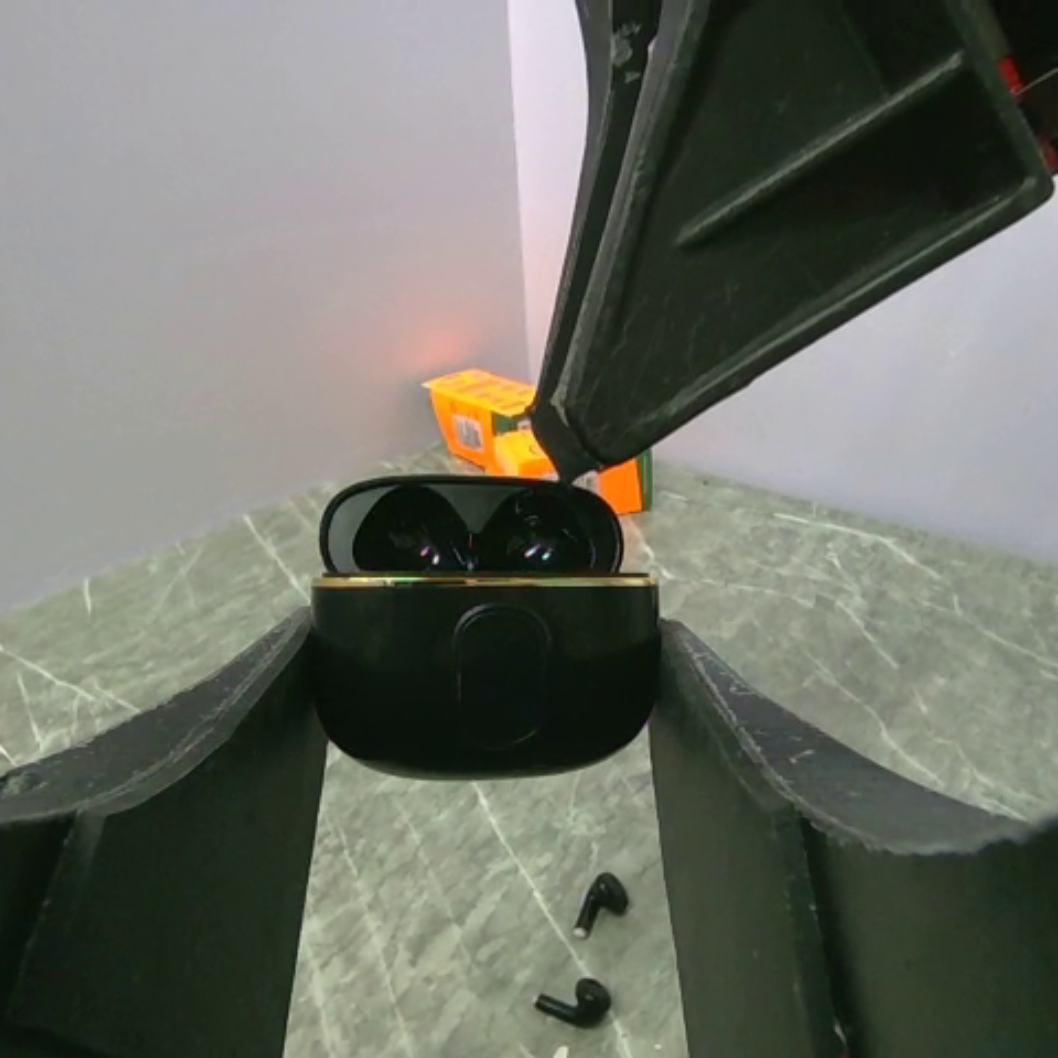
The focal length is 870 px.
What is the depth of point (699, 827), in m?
0.101
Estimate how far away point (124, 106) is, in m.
0.637
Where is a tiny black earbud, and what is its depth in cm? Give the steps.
Pixel: (591, 997)
Edge pixels: (553, 1016), (608, 994)
Apparent size = sqrt((608 - 553)^2 + (1016 - 994)^2) = 59 px
Physical size ≈ 2.4 cm
Depth = focal length * physical size / apparent size = 870 * 2.4 / 59 = 35.4 cm
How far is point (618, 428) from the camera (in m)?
0.134
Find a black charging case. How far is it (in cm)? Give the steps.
Pixel: (474, 662)
Edge pixels: (314, 627), (657, 627)
Apparent size = 657 - 314 = 343 px
Physical size ≈ 5.2 cm
Depth = focal length * physical size / apparent size = 870 * 5.2 / 343 = 13.2 cm
